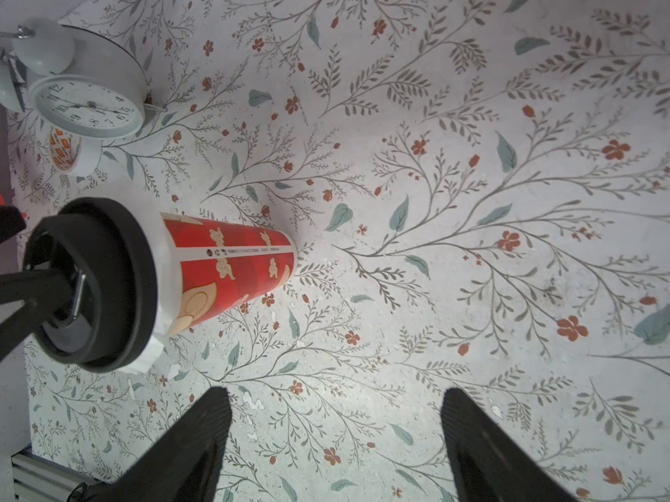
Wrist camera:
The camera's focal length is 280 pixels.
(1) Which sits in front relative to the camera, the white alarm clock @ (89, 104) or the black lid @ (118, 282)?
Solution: Should be the black lid.
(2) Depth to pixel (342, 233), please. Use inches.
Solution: Somewhere near 11.3 inches.
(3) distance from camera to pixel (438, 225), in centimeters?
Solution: Somewhere near 25.3 centimeters.
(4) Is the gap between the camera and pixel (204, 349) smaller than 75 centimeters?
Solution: yep
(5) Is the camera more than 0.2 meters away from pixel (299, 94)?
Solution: yep
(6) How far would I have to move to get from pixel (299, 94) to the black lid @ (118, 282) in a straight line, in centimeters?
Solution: Roughly 24.5 centimeters.
